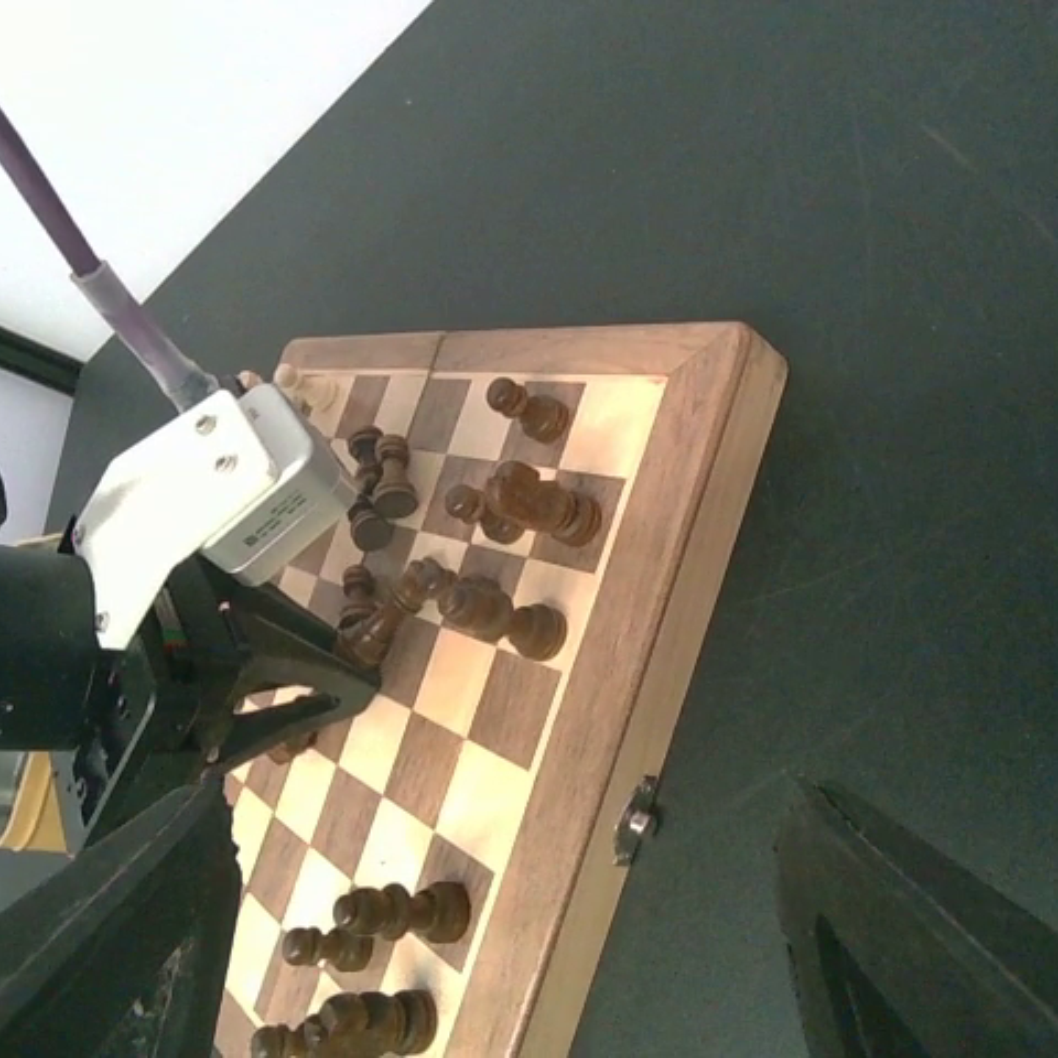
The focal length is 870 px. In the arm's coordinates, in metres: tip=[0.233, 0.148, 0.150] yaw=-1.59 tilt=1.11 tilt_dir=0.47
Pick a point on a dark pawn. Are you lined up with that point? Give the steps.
Dark pawn: pixel (468, 505)
Going straight down, the gripper lands at: (953, 892)
Error right in the image ≈ -0.103 m
Error up in the image ≈ 0.115 m
Image right, in the arm's axes = (cos(yaw), sin(yaw)) = (cos(-1.59), sin(-1.59)) = (-0.019, -1.000)
Image up, in the arm's axes = (-sin(yaw), cos(yaw)) = (1.000, -0.019)
Move = error right × image right + error up × image up = -0.103 × (-0.019, -1.000) + 0.115 × (1.000, -0.019) = (0.117, 0.101) m
Goal = tip + move = (0.233, 0.148) + (0.117, 0.101) = (0.350, 0.249) m
Length of the move = √(0.117² + 0.101²) = 0.155 m
Lined up (within 0.02 m)? 0.155 ≥ 0.02, so no
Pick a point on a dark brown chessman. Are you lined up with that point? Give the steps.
Dark brown chessman: pixel (541, 413)
Going straight down, the gripper lands at: (953, 892)
Error right in the image ≈ -0.084 m
Error up in the image ≈ 0.146 m
Image right, in the arm's axes = (cos(yaw), sin(yaw)) = (cos(-1.59), sin(-1.59)) = (-0.019, -1.000)
Image up, in the arm's axes = (-sin(yaw), cos(yaw)) = (1.000, -0.019)
Move = error right × image right + error up × image up = -0.084 × (-0.019, -1.000) + 0.146 × (1.000, -0.019) = (0.148, 0.081) m
Goal = tip + move = (0.233, 0.148) + (0.148, 0.081) = (0.381, 0.229) m
Length of the move = √(0.148² + 0.081²) = 0.169 m
Lined up (within 0.02 m)? 0.169 ≥ 0.02, so no
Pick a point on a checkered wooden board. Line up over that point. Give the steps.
Checkered wooden board: pixel (413, 792)
Going straight down, the gripper lands at: (953, 892)
Error right in the image ≈ -0.154 m
Error up in the image ≈ 0.036 m
Image right, in the arm's axes = (cos(yaw), sin(yaw)) = (cos(-1.59), sin(-1.59)) = (-0.019, -1.000)
Image up, in the arm's axes = (-sin(yaw), cos(yaw)) = (1.000, -0.019)
Move = error right × image right + error up × image up = -0.154 × (-0.019, -1.000) + 0.036 × (1.000, -0.019) = (0.039, 0.153) m
Goal = tip + move = (0.233, 0.148) + (0.039, 0.153) = (0.272, 0.301) m
Length of the move = √(0.039² + 0.153²) = 0.158 m
Lined up before the move (within 0.02 m)? 0.158 ≥ 0.02, so no
